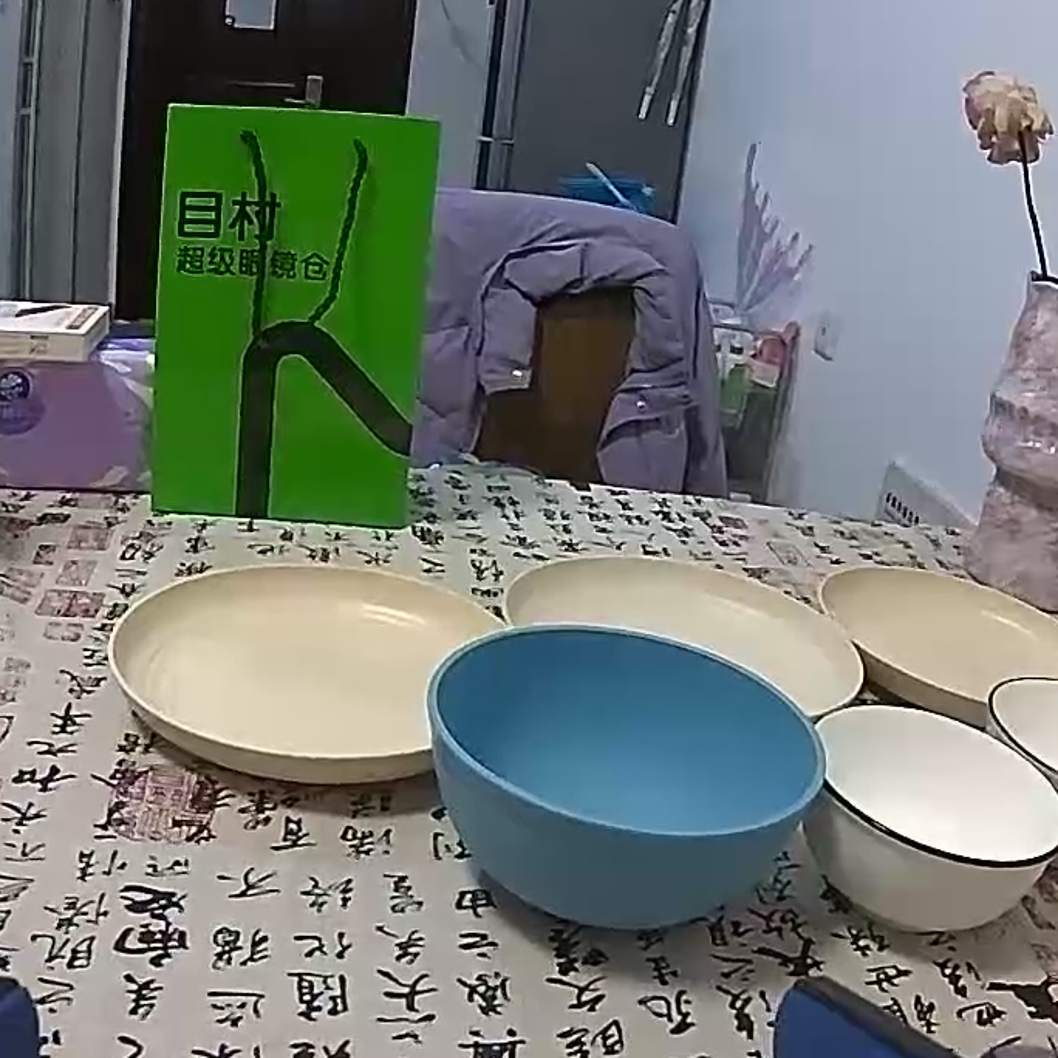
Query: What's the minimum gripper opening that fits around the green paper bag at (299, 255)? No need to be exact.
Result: 171 millimetres
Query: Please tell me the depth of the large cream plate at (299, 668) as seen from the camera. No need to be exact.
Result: 585 millimetres
